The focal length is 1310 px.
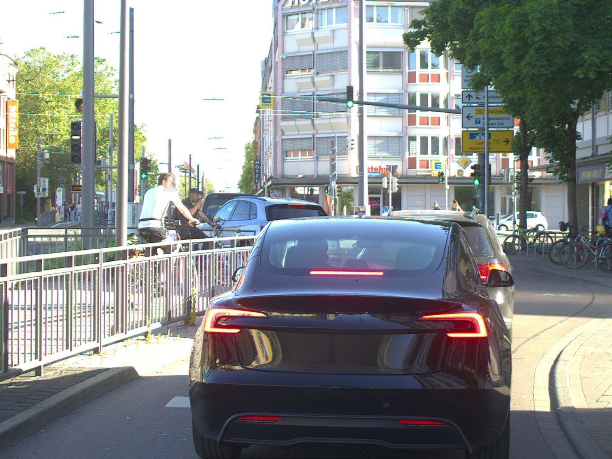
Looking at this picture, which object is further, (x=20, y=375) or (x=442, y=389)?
(x=20, y=375)

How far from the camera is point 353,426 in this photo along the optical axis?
6829 millimetres

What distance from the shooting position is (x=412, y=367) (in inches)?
270

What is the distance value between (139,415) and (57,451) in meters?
1.42

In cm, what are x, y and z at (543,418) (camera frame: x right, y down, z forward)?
(174, 138, 962)

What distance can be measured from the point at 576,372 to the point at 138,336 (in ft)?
13.5

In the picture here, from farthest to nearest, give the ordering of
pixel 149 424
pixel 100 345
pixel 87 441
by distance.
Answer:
pixel 100 345 → pixel 149 424 → pixel 87 441

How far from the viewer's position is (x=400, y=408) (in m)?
6.78

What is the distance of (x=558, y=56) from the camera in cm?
2793

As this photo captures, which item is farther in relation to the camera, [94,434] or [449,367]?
[94,434]

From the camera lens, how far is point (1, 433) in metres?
8.07

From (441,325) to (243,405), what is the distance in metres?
1.13

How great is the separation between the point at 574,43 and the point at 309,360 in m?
21.8

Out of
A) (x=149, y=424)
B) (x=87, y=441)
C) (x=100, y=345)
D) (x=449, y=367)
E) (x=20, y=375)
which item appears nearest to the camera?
(x=449, y=367)

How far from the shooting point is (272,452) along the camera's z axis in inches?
305

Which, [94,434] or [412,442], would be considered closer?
[412,442]

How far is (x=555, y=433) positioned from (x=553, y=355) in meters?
4.53

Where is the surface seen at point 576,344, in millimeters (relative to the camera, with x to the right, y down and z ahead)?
(3006, 1270, 14591)

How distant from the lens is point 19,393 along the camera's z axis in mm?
9600

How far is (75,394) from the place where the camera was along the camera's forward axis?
31.6 ft

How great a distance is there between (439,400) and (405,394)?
0.58 ft

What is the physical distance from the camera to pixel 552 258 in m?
38.3

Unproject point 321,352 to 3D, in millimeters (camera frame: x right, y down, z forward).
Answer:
(81, 645, 6903)
